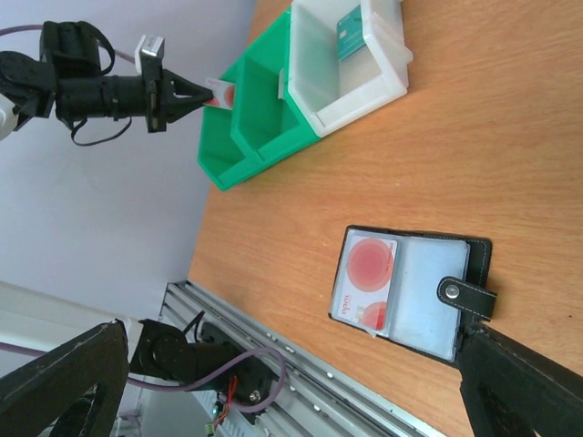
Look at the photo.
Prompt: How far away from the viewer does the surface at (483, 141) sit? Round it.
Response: About 30 centimeters

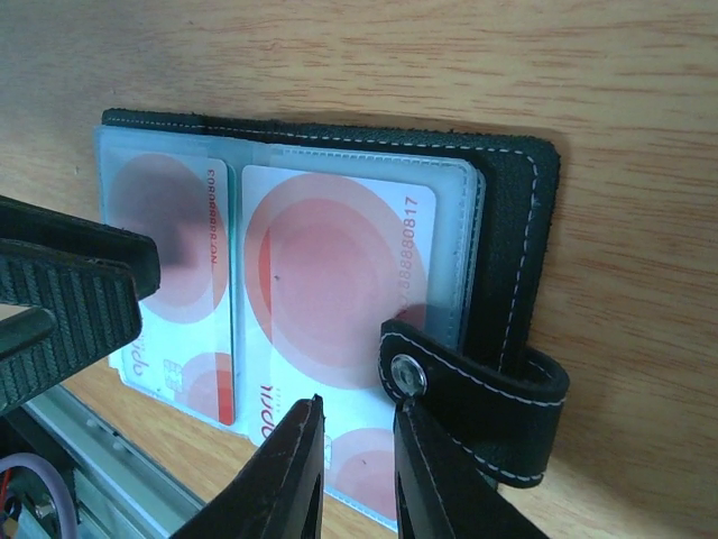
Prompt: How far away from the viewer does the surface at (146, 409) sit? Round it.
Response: About 20 centimeters

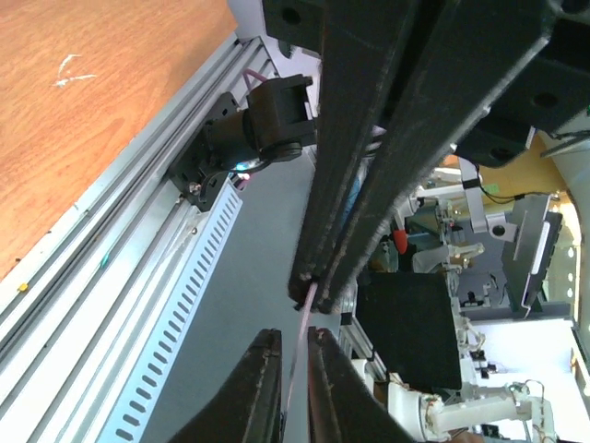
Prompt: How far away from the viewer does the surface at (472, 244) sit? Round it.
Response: About 334 centimeters

